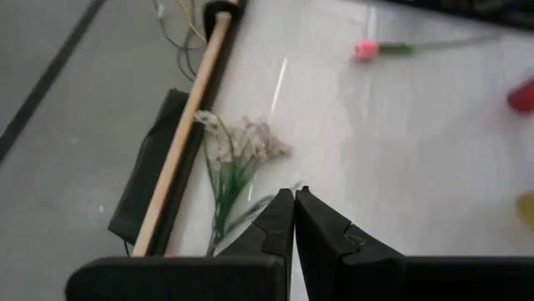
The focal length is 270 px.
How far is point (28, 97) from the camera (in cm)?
139.5
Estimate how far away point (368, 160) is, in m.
0.439
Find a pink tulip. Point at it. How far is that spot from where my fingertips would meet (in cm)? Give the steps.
Where the fingertips would meet: at (294, 200), depth ≈ 11.0 cm
Pink tulip: at (368, 47), depth ≈ 49.0 cm
Ahead = object depth - fingertip depth = 49.0 - 11.0 = 38.0 cm
Right of the fingertips ≈ 17.0 cm
Down from the fingertips ≈ -21.1 cm
Straight-line distance = sqrt(ahead^2 + right^2 + down^2) = sqrt(38.0^2 + 17.0^2 + (-21.1)^2) = 46.7 cm
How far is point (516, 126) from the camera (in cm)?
48.2
